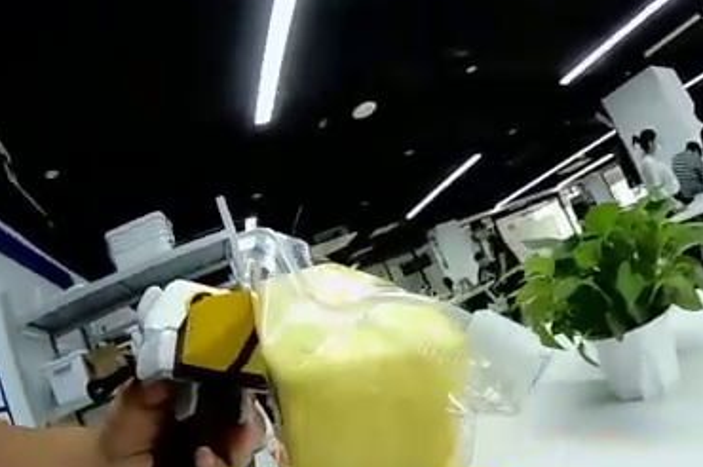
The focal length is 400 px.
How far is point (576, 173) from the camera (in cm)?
519.9
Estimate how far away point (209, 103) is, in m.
2.564
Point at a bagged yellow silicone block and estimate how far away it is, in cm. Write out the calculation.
Pixel: (392, 450)
Edges: (286, 443), (460, 402)
Size in the image = √((460 − 286)² + (443 − 402)²) = 179 px
True size ≈ 4.0 cm
Distance from the camera = focal length × true size / size in the image = 400 × 4.0 / 179 = 8.9 cm
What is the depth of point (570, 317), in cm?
58.8
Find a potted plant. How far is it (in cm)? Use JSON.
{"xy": [603, 285], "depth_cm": 52.8}
